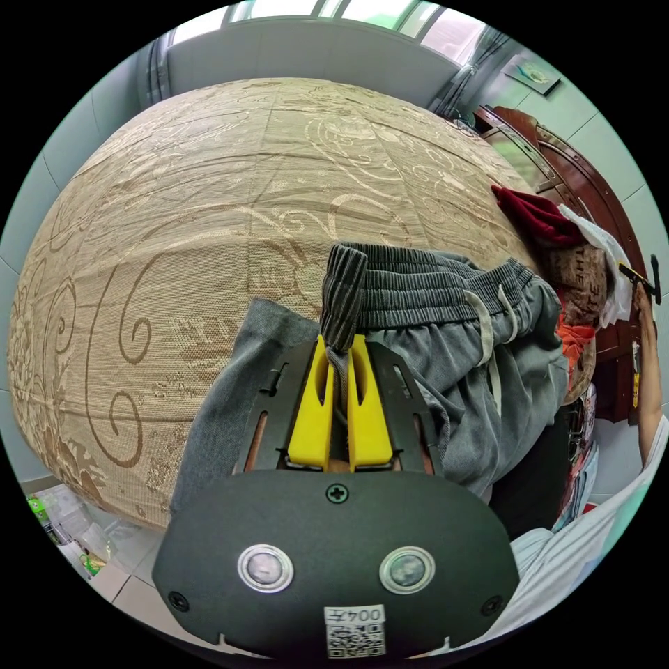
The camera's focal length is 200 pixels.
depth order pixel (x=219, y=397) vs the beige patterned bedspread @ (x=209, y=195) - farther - The beige patterned bedspread @ (x=209, y=195)
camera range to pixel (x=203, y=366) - 16 cm
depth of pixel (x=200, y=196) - 19 cm
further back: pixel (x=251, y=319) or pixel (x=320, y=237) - Pixel (x=320, y=237)
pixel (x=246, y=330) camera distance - 16 cm
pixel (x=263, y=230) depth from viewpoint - 20 cm
